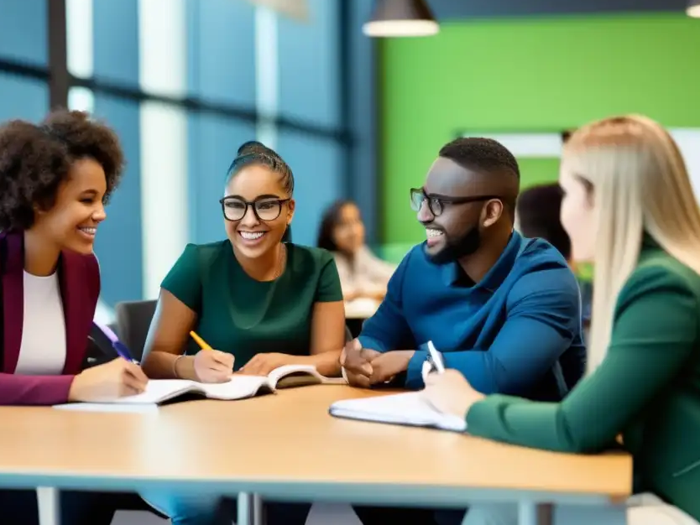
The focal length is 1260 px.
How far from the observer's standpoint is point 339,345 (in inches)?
118

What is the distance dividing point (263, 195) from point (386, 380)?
52cm

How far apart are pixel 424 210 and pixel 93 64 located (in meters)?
3.18

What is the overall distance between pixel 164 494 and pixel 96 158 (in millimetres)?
792

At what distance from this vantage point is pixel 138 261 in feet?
19.2

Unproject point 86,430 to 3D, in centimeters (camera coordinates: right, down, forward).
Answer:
(-47, 30, 225)

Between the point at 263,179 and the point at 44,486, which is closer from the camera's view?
the point at 44,486

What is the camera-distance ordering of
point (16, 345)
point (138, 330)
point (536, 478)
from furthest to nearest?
point (138, 330), point (16, 345), point (536, 478)

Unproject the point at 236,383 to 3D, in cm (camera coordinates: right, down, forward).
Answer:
(-24, 26, 269)

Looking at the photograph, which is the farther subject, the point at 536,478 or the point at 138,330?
the point at 138,330

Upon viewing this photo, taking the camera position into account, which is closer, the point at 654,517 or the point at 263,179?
the point at 654,517

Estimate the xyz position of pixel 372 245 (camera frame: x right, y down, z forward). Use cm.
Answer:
(18, -14, 1033)

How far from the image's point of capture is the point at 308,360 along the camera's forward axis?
9.43 ft

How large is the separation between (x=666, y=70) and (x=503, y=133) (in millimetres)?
1369

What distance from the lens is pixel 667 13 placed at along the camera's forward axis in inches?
388

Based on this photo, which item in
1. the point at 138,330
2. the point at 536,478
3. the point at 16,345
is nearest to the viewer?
the point at 536,478

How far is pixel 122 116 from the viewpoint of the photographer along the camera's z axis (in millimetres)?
5778

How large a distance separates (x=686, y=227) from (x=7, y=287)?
1408 mm

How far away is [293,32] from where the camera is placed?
357 inches

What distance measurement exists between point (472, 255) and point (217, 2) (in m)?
4.73

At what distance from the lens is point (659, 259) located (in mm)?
2027

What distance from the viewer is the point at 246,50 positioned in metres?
7.76

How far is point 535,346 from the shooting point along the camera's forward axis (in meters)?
2.46
